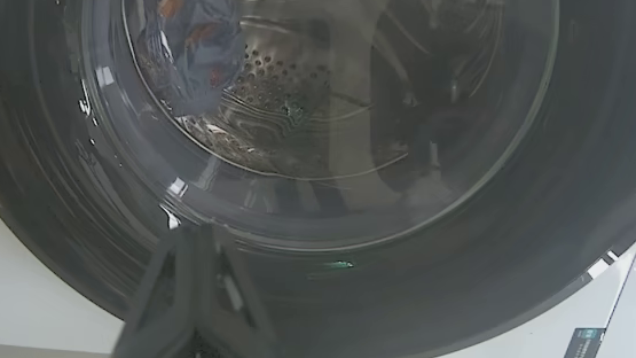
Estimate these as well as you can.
In camera coordinates, the point at (269, 256) has a depth of 15.7 inches.
Looking through the camera, the point at (607, 127) is about 12.8 inches away.
From the viewpoint of this photo, the point at (44, 314) is 18.4 inches away.
From where the picture was taken, the point at (17, 318) is about 18.6 inches away.
Of the point at (399, 275) and the point at (23, 46), the one in front from the camera's view is the point at (23, 46).
Relative to the camera, the point at (477, 288) sits at a depth of 15.3 inches.
The distance from the point at (23, 46) to the point at (17, 318) is 11.3 inches.
